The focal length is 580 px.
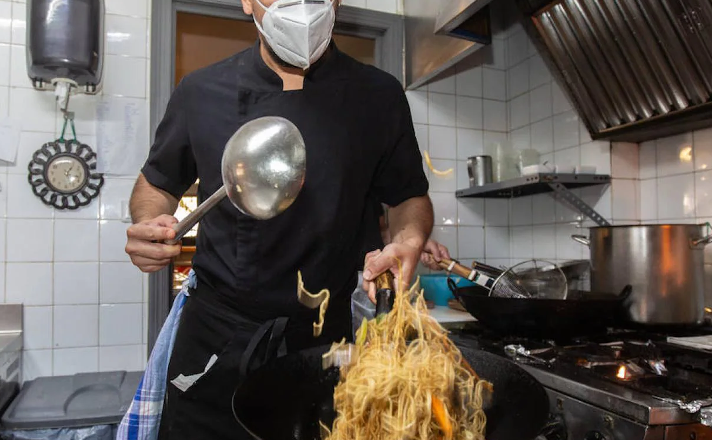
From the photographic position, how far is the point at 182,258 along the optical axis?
4166 mm

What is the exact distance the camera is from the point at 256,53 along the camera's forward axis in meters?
1.69

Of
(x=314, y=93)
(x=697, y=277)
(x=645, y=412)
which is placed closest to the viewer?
(x=645, y=412)

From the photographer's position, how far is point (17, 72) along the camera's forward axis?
98.5 inches

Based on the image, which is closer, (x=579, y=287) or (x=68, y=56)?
(x=68, y=56)

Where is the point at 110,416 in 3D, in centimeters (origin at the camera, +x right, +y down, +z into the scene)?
(-93, 74, 212)

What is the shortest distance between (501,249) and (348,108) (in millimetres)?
2034

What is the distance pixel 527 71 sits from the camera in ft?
10.9

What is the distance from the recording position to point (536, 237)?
3197 mm

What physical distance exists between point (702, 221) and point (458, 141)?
4.34ft

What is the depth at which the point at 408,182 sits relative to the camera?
1.74 metres

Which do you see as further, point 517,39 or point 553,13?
point 517,39

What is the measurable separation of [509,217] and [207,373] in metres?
2.36

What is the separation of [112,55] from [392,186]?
5.59 ft

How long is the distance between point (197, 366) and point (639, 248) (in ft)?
5.39

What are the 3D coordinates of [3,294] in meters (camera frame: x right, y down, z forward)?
(-1.56, 0.33, 2.45)

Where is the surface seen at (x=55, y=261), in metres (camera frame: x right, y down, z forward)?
(-1.37, 0.19, 2.53)

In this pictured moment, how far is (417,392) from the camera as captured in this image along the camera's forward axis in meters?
1.19

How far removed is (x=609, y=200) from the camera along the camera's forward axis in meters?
2.69

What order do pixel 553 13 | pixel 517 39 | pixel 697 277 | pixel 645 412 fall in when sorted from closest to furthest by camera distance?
pixel 645 412
pixel 697 277
pixel 553 13
pixel 517 39

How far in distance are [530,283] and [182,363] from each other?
143 centimetres

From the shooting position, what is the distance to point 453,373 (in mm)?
1249
